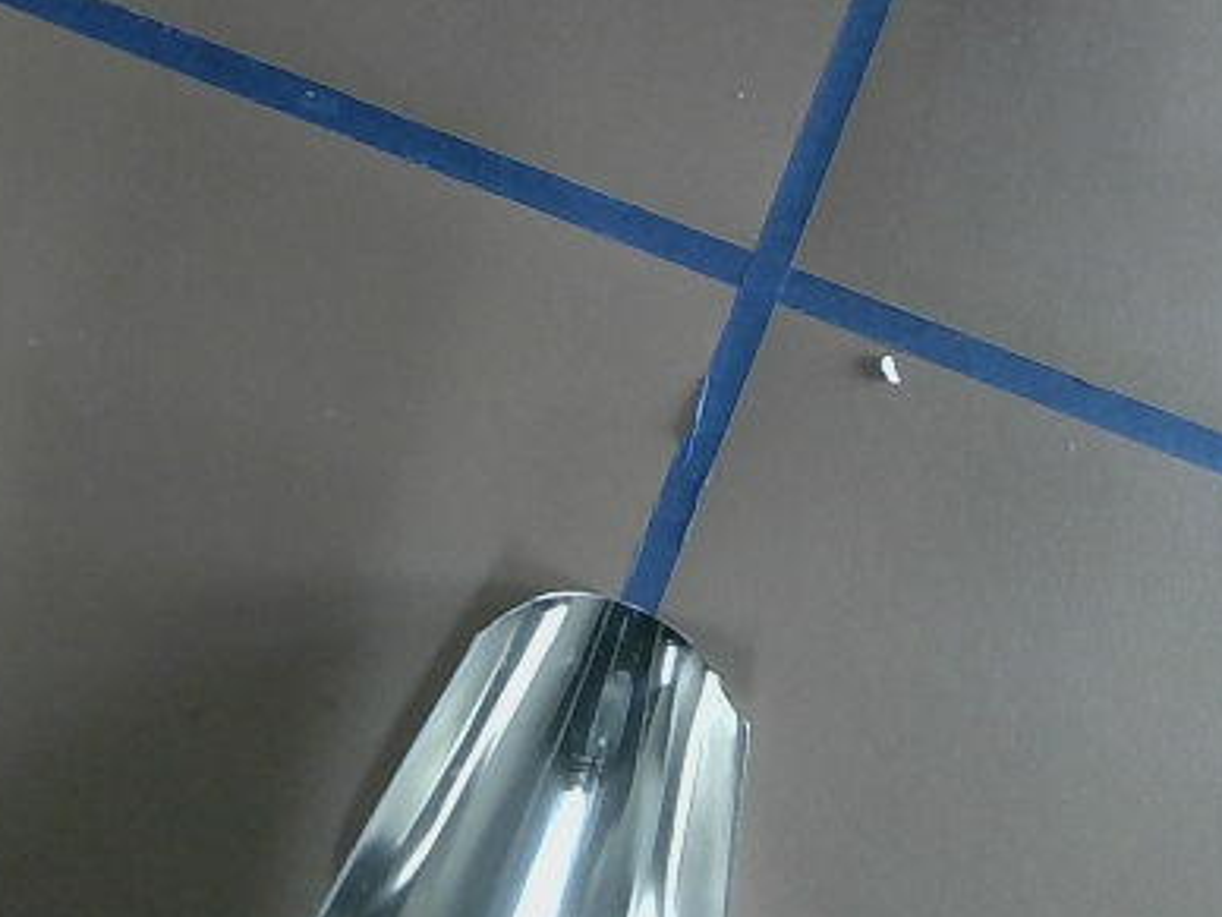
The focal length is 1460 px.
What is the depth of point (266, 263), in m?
0.360
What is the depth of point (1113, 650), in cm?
37.3
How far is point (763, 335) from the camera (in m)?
0.369
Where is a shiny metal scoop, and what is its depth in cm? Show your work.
Position in the image: (536, 874)
Edge pixels: (380, 805), (733, 848)
Span in the image = √((733 - 380)² + (848 - 805)²) = 356 px
Real span ≈ 8.6 cm
Depth = focal length × real span / span in the image = 1460 × 8.6 / 356 = 35.3 cm
